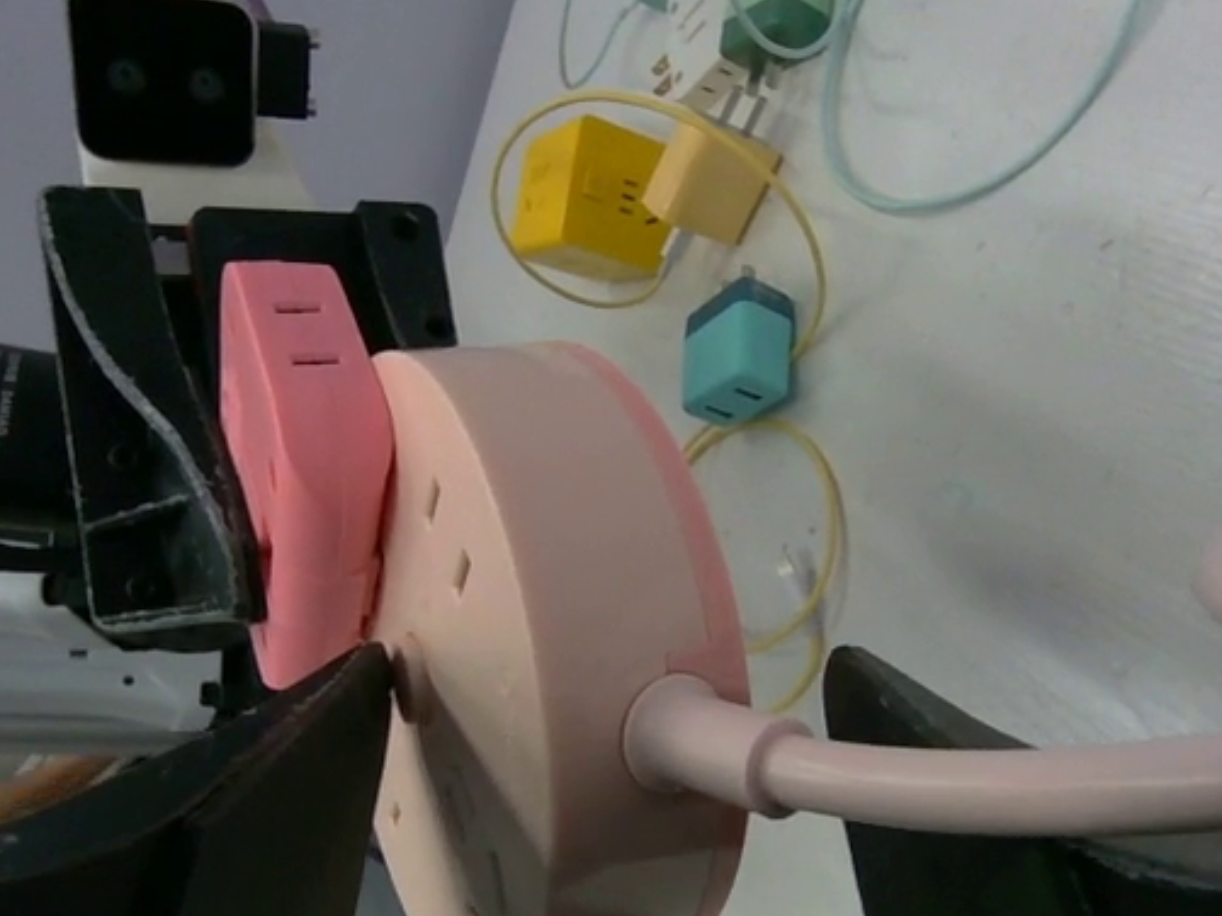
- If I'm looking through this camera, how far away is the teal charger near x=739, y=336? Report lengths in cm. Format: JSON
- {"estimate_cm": 35.6}
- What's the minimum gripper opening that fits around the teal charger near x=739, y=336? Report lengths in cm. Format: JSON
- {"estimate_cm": 4.4}
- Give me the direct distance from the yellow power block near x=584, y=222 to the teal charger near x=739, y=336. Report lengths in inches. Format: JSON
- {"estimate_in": 4.6}
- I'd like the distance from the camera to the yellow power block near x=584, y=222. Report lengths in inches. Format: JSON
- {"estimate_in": 16.9}
